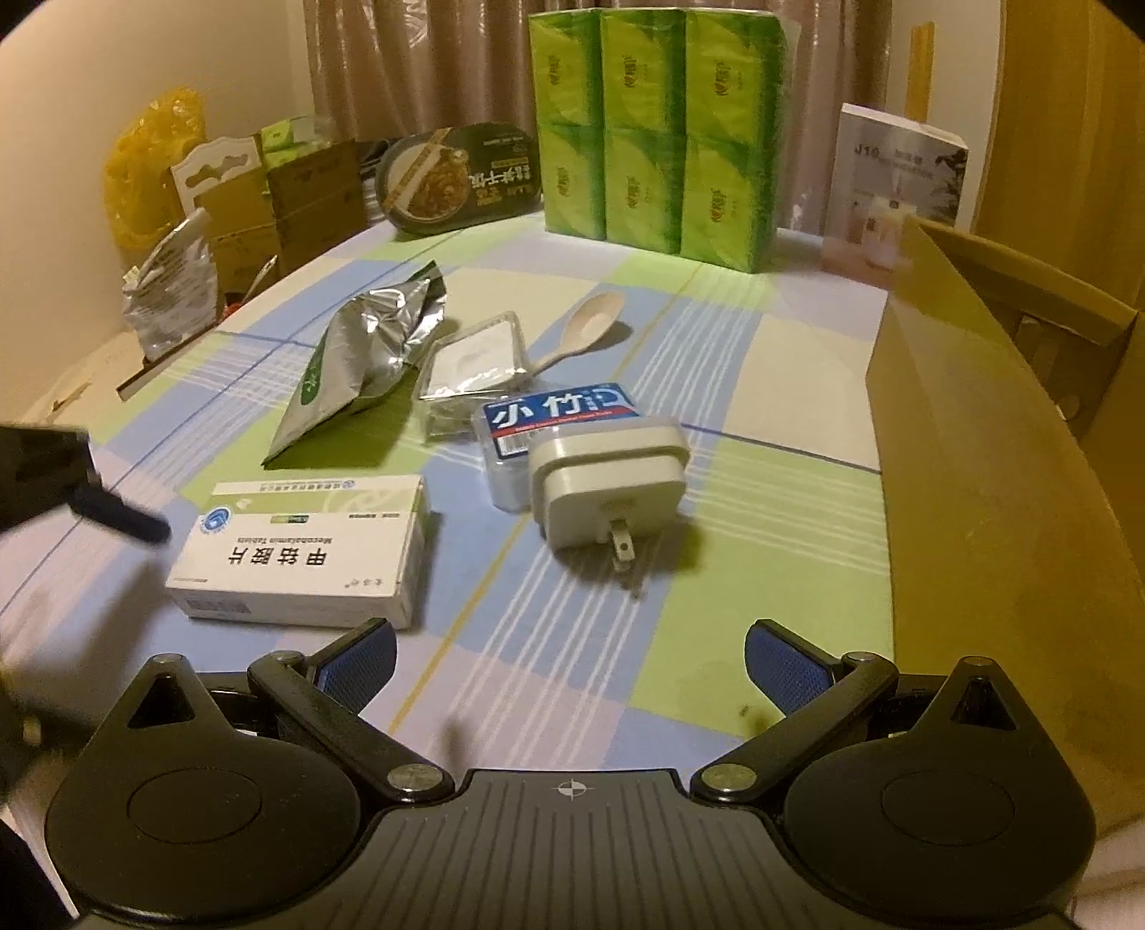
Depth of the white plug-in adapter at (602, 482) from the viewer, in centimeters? 19.9cm
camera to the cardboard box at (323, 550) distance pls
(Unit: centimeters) 20.9cm
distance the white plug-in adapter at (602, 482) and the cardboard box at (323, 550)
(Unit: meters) 0.119m
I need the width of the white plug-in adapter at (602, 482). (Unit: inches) 2.4in
